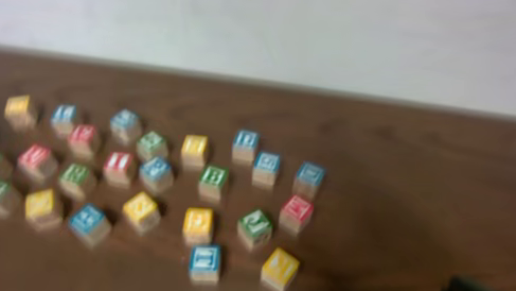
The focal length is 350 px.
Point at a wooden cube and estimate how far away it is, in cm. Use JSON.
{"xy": [141, 210], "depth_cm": 40.7}
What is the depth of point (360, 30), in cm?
50.4
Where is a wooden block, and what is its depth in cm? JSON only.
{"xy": [297, 209], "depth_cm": 41.2}
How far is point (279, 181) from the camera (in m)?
0.477
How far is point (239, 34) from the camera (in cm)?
54.4
